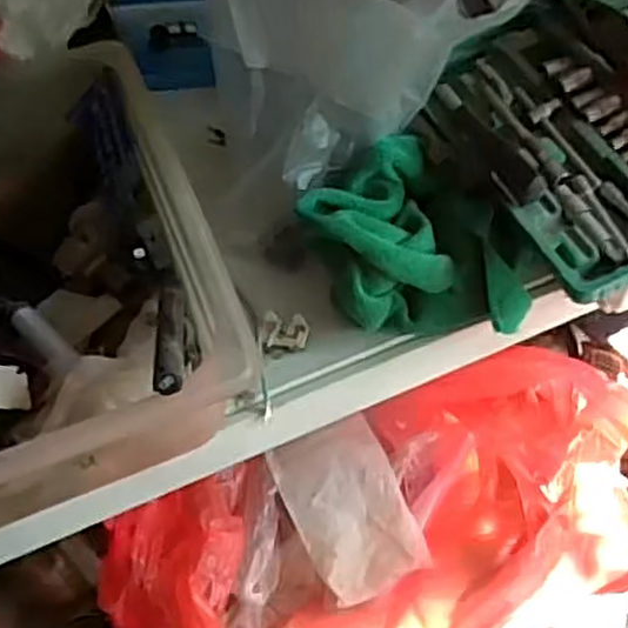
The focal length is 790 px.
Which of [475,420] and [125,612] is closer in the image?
[125,612]

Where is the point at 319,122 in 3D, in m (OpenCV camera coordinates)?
(0.004, -0.121, 0.503)

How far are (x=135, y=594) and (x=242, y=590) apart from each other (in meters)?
0.076

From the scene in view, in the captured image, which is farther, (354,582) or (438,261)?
(354,582)

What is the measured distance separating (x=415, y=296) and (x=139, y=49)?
0.325 metres

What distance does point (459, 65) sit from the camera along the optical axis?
0.555 m

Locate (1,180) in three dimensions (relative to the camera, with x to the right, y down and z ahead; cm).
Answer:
(-23.4, -10.0, 61.6)

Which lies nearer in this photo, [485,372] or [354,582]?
[354,582]

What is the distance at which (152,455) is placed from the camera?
45.7 centimetres

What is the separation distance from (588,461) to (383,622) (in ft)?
0.739

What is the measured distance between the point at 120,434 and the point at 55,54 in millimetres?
295

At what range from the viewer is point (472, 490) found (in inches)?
28.02

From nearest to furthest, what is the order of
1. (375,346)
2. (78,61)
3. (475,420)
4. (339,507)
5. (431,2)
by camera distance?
(431,2)
(375,346)
(78,61)
(339,507)
(475,420)

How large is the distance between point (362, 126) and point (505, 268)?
0.432ft

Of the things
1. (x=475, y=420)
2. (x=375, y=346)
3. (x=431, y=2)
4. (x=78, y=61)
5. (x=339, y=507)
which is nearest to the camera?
(x=431, y=2)

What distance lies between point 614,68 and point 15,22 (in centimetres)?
40.1

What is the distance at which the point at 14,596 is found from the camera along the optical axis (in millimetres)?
703

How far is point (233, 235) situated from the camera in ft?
1.914

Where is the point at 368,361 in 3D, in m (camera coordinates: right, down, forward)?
(0.037, 0.032, 0.525)

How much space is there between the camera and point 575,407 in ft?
2.161

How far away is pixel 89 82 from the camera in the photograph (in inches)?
22.78

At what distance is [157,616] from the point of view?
56.2cm

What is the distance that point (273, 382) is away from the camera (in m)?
0.515
